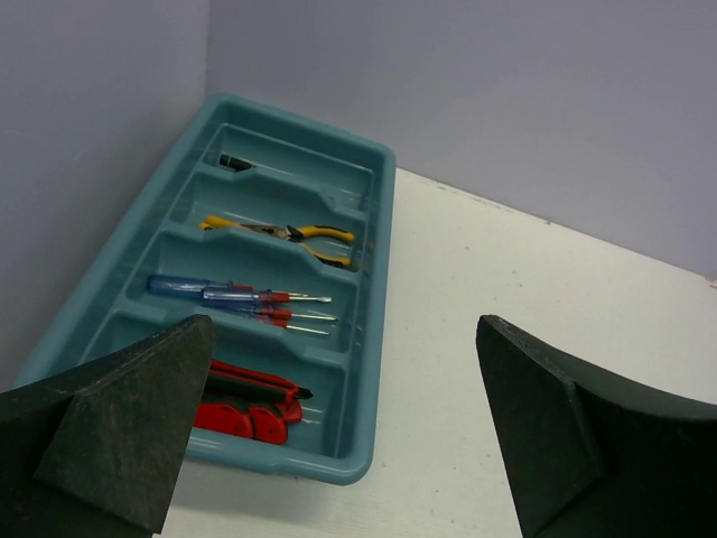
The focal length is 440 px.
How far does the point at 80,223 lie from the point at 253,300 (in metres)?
0.22

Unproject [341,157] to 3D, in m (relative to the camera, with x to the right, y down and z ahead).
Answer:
(-0.032, -0.186, 0.696)

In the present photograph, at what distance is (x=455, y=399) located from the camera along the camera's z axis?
552mm

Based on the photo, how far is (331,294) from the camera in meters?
0.56

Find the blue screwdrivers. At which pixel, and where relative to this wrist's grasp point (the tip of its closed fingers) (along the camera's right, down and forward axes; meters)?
(224, 294), offset (-0.154, 0.006, 0.360)

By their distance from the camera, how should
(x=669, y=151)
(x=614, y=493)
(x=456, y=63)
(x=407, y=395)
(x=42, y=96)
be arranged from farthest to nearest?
(x=669, y=151) > (x=456, y=63) > (x=407, y=395) > (x=42, y=96) > (x=614, y=493)

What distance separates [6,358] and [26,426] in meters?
0.48

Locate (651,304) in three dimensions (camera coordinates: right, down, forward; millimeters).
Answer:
(538, 55, 803)

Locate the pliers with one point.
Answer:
[287, 232]

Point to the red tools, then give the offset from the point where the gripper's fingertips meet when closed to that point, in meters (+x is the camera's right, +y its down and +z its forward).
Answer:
(241, 405), offset (-0.108, 0.107, 0.264)

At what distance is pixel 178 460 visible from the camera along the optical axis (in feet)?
0.40

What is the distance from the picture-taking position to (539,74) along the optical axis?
0.68 m

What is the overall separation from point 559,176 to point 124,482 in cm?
85.5

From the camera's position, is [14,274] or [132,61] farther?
[132,61]

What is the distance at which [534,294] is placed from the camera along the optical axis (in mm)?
722

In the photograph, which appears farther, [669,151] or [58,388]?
[669,151]

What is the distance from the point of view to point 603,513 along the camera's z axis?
0.247 ft

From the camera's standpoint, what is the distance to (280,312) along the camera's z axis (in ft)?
1.73

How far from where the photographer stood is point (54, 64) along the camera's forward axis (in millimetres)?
382

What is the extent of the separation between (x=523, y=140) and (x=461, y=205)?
154 mm
